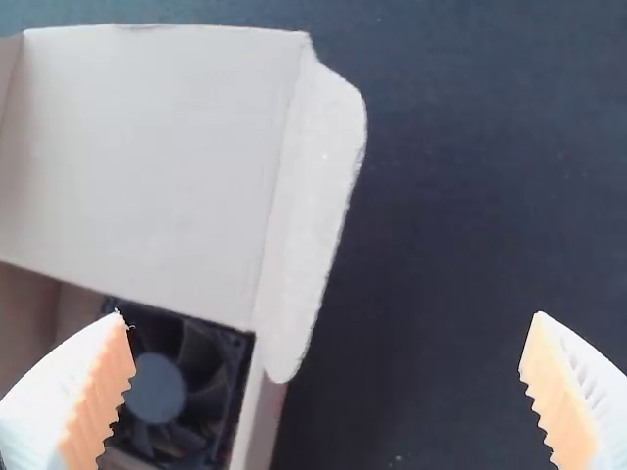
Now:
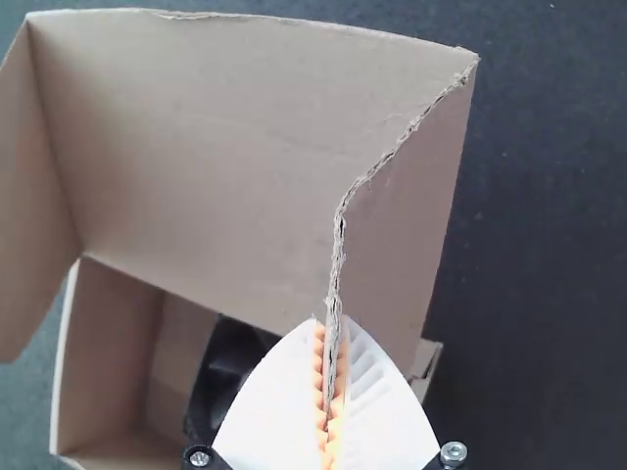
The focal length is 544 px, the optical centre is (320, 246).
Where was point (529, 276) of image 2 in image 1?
[370, 257]
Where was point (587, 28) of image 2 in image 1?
[414, 37]
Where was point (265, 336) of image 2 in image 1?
[142, 329]
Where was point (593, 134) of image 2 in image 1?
[421, 127]
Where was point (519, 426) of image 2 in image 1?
[384, 395]
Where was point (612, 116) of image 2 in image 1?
[440, 109]
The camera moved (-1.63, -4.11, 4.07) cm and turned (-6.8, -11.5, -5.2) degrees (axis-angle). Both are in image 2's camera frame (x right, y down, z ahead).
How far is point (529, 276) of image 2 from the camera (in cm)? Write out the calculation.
In image 1: (370, 257)
Lens distortion: too large to triangulate
Depth: about 26.7 cm
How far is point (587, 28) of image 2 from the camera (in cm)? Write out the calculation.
In image 1: (414, 37)
Lens distortion: too large to triangulate
Depth: about 25.9 cm
